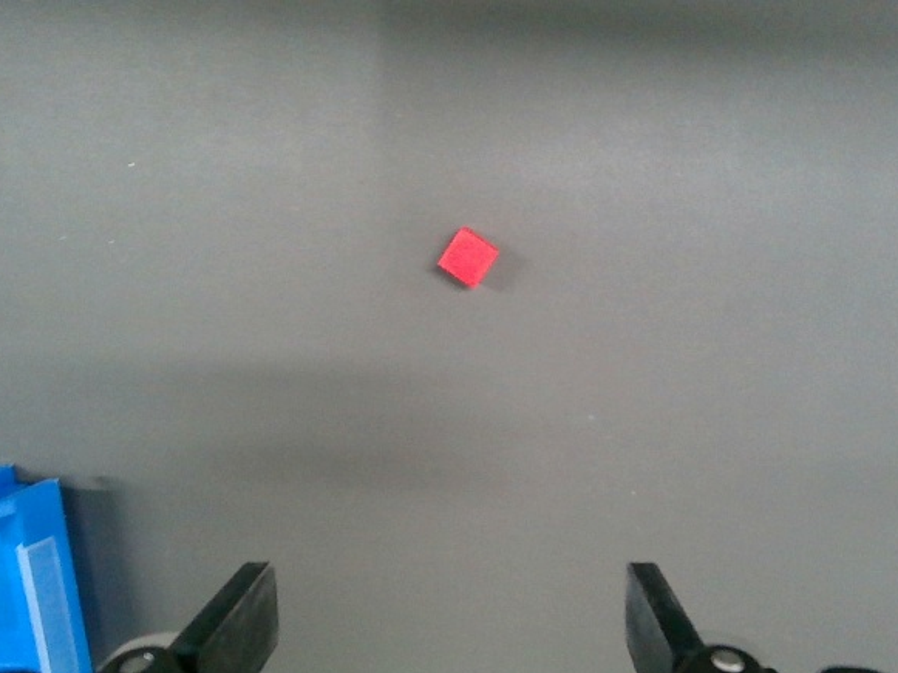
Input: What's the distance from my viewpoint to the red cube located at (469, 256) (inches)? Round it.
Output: 20 inches
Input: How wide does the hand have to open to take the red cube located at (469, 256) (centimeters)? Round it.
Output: 4 centimeters
